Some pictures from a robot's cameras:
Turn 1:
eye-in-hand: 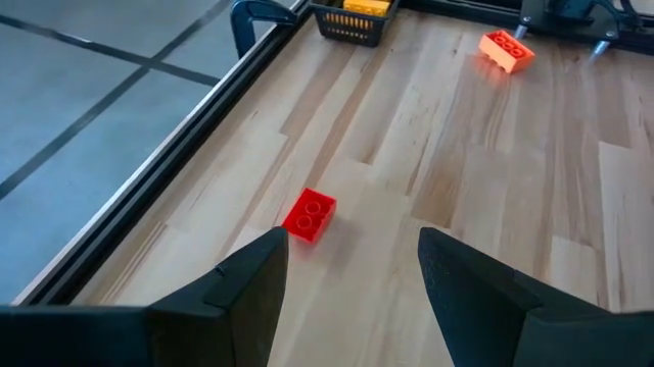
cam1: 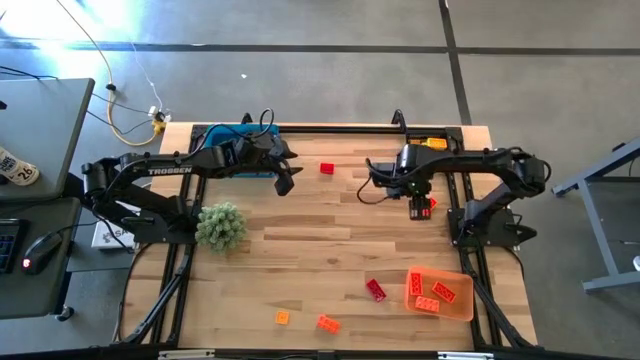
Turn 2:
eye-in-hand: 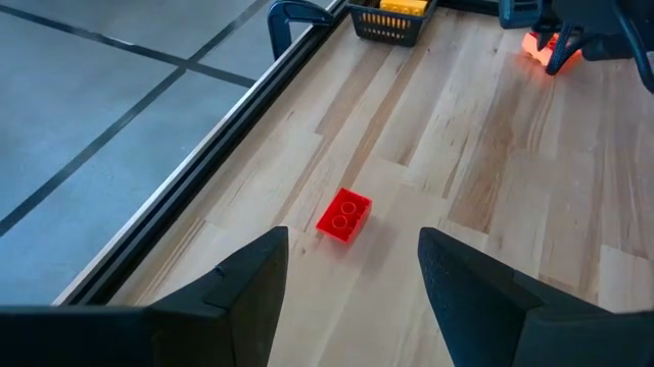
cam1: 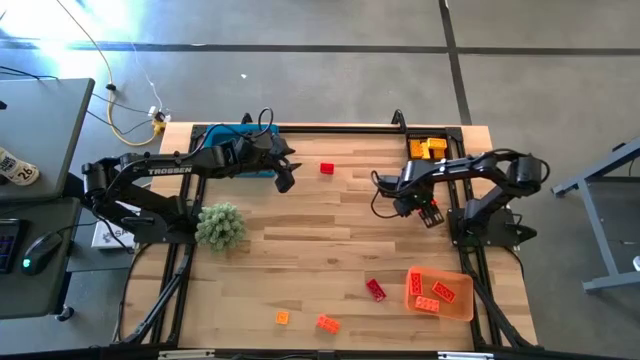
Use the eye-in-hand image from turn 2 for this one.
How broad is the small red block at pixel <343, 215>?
35 millimetres
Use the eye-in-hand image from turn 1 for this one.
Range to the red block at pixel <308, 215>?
293 millimetres
